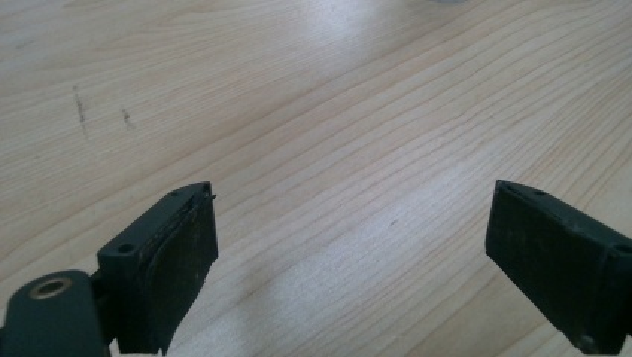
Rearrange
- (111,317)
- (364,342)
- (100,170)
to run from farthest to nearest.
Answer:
(100,170), (364,342), (111,317)

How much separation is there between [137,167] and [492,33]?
21.2cm

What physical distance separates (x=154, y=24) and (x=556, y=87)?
0.786ft

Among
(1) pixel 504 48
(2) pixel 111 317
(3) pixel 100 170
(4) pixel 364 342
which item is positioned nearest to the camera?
(2) pixel 111 317

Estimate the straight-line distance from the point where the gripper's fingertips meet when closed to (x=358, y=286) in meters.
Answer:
0.037

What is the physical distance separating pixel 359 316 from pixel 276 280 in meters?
0.035

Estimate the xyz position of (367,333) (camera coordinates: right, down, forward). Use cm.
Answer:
(1.9, 5.6, 11.7)

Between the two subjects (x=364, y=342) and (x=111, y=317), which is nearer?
(x=111, y=317)

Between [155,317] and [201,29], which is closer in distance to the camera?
[155,317]

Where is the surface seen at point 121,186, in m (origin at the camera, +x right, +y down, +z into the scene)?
(-0.090, 0.004, 0.149)

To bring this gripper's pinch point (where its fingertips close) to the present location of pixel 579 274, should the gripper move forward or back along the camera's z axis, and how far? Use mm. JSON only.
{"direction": "back", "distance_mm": 45}

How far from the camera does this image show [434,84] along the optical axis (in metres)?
0.175

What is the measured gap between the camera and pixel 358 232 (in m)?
0.136

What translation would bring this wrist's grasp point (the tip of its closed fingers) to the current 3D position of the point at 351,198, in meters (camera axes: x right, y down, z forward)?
(0.006, 0.001, 0.030)

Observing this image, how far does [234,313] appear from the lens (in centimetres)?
12.2

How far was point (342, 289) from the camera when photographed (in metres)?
0.125

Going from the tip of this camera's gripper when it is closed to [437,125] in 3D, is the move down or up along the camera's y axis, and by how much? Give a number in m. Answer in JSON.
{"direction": "up", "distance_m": 0.034}

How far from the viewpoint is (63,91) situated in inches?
7.03

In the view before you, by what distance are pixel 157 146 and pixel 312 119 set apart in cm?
7.8

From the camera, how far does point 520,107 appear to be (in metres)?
0.166

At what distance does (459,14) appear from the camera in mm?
202

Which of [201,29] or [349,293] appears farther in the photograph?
[201,29]

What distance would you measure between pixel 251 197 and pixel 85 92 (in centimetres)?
11.8

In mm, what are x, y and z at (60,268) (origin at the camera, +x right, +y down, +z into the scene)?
(-105, 37, 131)

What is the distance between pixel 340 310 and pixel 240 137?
3.65 inches

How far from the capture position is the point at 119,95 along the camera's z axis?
17.6 cm

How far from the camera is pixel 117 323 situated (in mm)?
65
